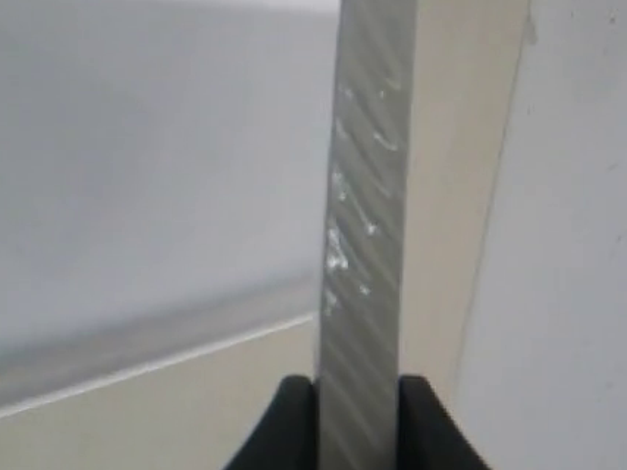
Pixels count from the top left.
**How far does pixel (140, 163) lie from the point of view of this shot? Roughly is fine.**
344 mm.

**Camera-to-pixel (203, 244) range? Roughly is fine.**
It's about 383 mm away.

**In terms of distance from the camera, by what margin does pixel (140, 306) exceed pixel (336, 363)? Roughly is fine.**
Something like 271 mm.

